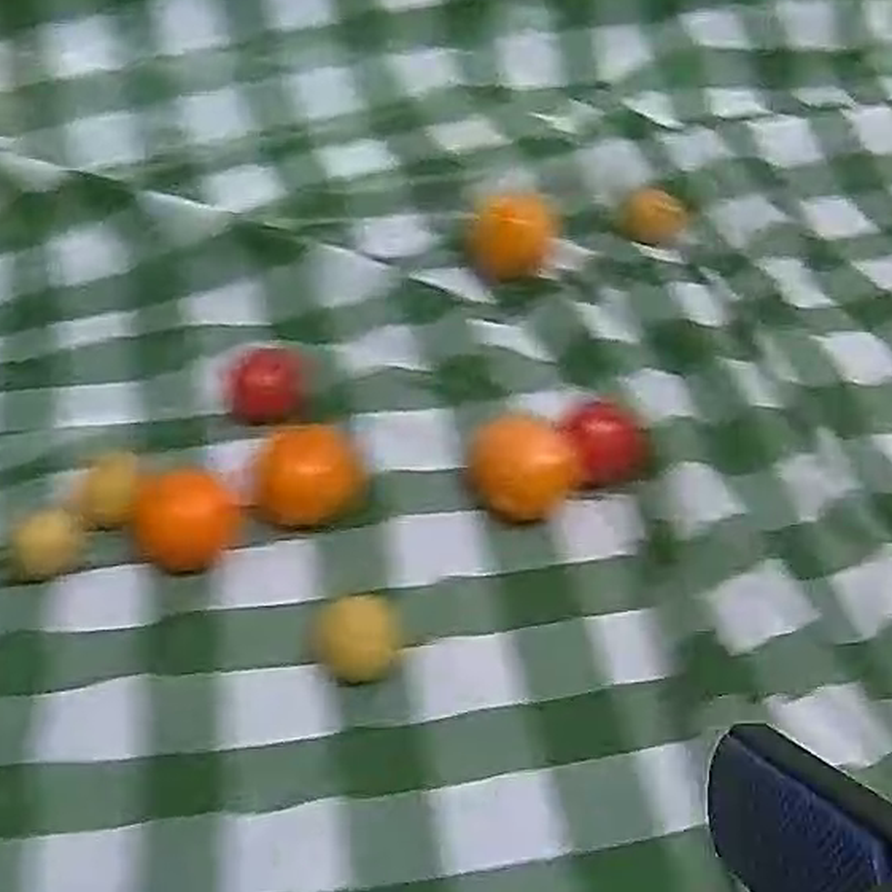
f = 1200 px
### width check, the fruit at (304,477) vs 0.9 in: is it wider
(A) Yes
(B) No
A

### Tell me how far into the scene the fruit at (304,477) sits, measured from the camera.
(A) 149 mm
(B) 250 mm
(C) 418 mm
C

